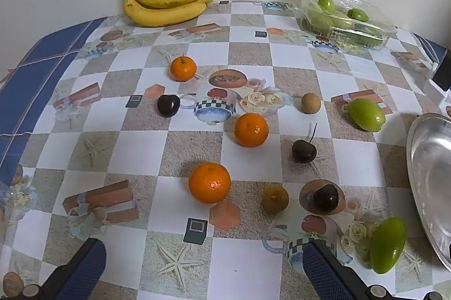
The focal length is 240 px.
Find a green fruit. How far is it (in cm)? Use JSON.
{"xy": [389, 237], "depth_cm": 16.8}
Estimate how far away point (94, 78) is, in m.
0.359
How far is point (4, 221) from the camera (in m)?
0.256
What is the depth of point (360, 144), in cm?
24.8
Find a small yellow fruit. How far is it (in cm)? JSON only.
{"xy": [275, 199], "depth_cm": 21.6}
